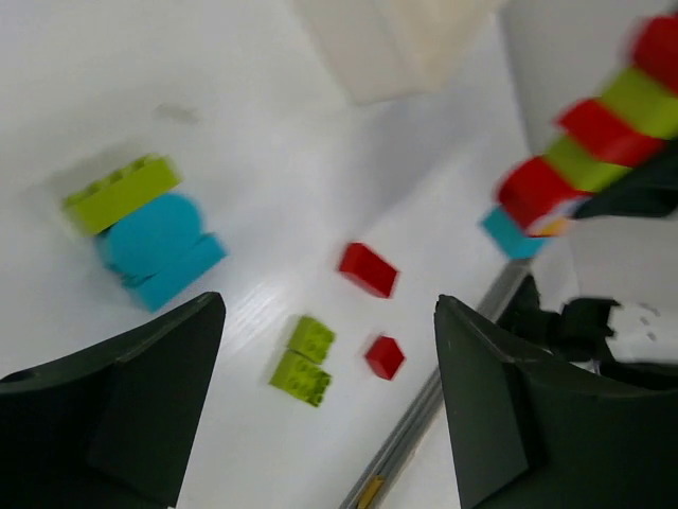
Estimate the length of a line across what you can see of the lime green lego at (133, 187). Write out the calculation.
Real size ≈ 6.5 cm
Endpoints: (73, 220), (173, 166)
Size in the image = √((173 − 73)² + (220 − 166)²) = 114 px
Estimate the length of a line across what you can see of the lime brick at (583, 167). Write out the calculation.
Real size ≈ 3.9 cm
Endpoints: (548, 149), (612, 183)
Size in the image = √((612 − 548)² + (183 − 149)²) = 72 px
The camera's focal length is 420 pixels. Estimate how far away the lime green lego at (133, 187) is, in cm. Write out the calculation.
Depth = focal length × real size / size in the image = 420 × 6.5 / 114 = 23.9 cm
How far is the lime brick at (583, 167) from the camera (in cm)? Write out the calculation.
Depth = focal length × real size / size in the image = 420 × 3.9 / 72 = 22.8 cm
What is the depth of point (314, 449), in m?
0.39
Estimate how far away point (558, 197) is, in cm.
22.3
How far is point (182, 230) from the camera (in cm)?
26.7
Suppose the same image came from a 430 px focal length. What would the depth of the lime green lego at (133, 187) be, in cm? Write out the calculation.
Depth = focal length × real size / size in the image = 430 × 6.5 / 114 = 24.5 cm
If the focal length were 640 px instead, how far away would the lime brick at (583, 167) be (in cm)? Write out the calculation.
Depth = focal length × real size / size in the image = 640 × 3.9 / 72 = 34.7 cm
